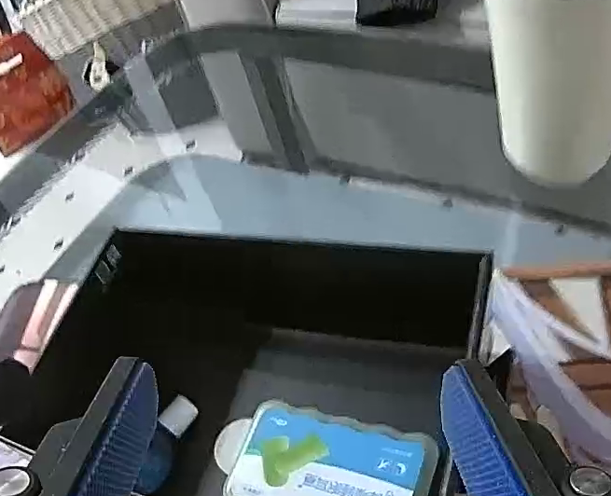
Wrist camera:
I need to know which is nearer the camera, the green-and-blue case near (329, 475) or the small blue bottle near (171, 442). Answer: green-and-blue case
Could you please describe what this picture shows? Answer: A gripper's two blue ridged fingers hover over an open black box holding several small items, with a transparent rim, a white cylindrical object and other things around it.
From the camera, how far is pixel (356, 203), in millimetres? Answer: 361
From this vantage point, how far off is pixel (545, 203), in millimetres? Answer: 309
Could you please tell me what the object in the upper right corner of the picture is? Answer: It is a smooth white cylindrical object with a rounded bottom end.
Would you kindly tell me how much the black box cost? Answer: I can't tell from the photo.
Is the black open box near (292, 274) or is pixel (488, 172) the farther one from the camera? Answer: pixel (488, 172)
